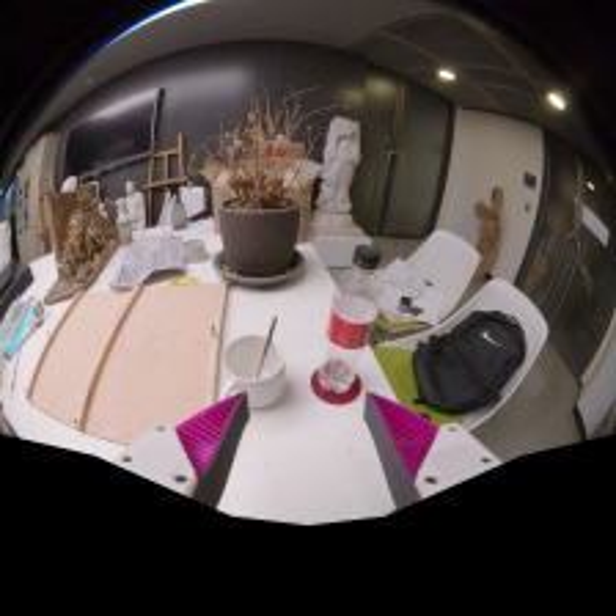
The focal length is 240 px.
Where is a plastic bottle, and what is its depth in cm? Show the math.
Location: (353, 312)
Endpoints: (330, 315), (373, 323)
Size in pixels = sqrt((373 - 330)^2 + (323 - 315)^2) = 44 px
Actual size: about 5.6 cm
Depth = focal length * actual size / size in pixels = 240 * 5.6 / 44 = 30.5 cm
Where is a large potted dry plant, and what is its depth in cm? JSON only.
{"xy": [259, 226], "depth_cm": 54.0}
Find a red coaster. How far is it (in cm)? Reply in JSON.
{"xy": [350, 394], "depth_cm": 38.6}
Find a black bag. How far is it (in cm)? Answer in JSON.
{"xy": [466, 369], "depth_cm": 65.7}
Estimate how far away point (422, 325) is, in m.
0.982
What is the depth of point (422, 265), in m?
1.283
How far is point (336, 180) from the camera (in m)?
2.138
